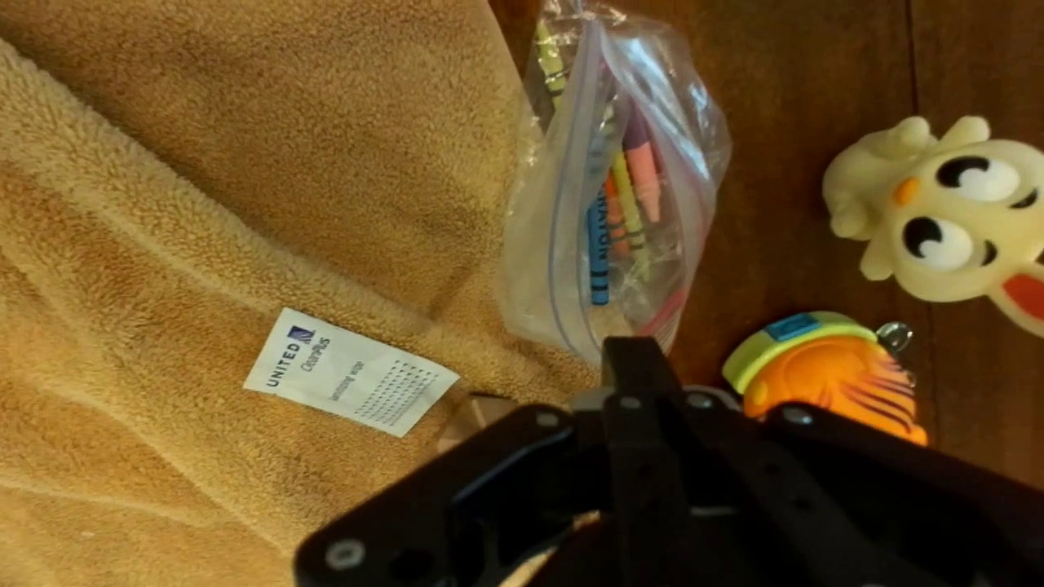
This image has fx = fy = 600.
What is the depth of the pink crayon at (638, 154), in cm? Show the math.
Physical size ≈ 4.6 cm
Endpoints: (630, 115), (654, 222)
Size in the image = √((654 - 630)² + (222 - 115)²) = 110 px
Distance from the camera = focal length · physical size / size in the image = 600 · 4.6 / 110 = 25.1 cm
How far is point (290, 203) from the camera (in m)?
0.25
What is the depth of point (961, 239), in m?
0.20
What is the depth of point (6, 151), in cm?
21.9
